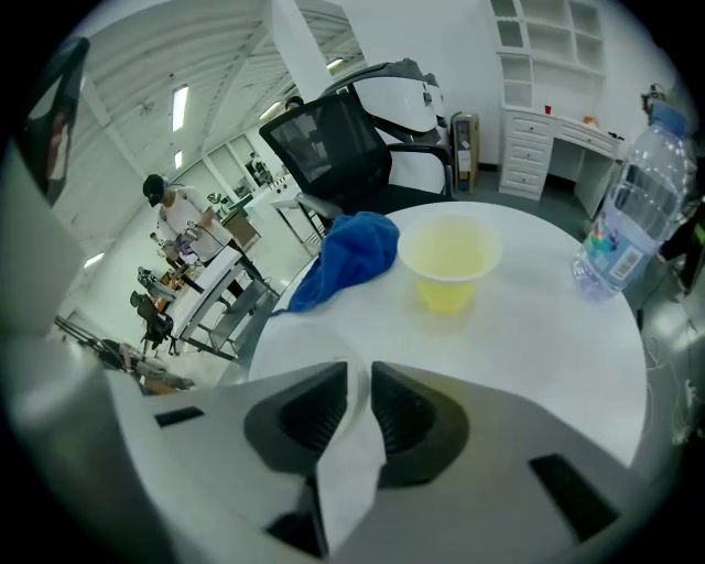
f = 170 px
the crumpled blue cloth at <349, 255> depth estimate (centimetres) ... 20.8
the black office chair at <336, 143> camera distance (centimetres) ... 61.0
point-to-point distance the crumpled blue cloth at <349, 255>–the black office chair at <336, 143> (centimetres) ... 70.3
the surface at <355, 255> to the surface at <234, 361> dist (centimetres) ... 154.4
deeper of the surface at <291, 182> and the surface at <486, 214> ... surface at <291, 182>
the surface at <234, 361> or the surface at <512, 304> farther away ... surface at <234, 361>
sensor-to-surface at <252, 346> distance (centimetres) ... 112.7
